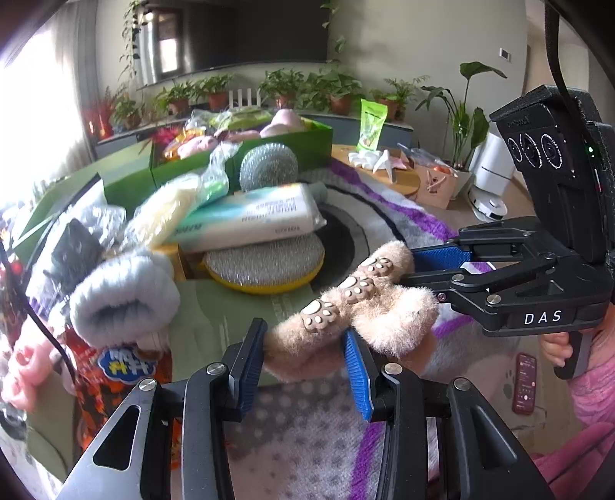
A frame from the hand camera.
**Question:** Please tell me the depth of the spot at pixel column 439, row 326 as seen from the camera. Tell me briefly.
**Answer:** About 17 centimeters.

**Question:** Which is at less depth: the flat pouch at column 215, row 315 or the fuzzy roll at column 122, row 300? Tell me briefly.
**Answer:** The closer one is the fuzzy roll.

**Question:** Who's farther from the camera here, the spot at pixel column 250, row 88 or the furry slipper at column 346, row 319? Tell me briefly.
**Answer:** It's the spot at pixel column 250, row 88.

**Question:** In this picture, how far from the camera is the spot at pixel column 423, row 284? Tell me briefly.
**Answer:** Looks like 12 centimeters.

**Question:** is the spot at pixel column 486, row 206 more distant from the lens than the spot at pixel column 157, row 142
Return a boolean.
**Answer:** True

